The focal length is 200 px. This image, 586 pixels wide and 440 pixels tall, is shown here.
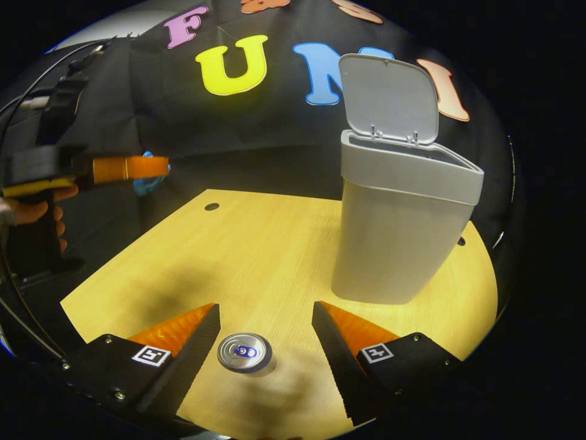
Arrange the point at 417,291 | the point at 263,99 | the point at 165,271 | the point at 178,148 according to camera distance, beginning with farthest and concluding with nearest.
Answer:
the point at 178,148 > the point at 263,99 > the point at 165,271 > the point at 417,291

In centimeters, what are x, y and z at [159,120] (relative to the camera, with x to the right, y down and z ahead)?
(-51.5, -46.8, 53.6)

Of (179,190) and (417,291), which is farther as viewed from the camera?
(179,190)

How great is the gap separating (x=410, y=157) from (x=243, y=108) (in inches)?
22.25

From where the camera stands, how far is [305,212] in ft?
1.78

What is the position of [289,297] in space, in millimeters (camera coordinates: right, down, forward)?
(-3, 155, 315)

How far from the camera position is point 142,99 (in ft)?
1.52

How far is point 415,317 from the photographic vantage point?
257 mm

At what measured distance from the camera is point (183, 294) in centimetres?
30.5

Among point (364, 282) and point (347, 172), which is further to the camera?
point (364, 282)

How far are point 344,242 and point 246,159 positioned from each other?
51.6cm

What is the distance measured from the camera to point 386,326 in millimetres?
253

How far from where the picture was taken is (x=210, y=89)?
0.46 meters

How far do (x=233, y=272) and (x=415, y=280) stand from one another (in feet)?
1.10

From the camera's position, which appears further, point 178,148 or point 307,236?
point 178,148

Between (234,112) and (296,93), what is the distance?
0.700ft

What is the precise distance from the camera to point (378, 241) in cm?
22.2

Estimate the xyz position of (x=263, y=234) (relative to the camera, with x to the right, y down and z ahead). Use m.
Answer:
(-0.071, 0.041, 0.462)

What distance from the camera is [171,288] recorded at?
0.31 m

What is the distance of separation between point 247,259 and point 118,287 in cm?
34.2

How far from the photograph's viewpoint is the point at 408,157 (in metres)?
0.15

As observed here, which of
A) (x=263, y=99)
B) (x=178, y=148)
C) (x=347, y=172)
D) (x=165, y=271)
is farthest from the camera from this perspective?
(x=178, y=148)

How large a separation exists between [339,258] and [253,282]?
0.558 feet
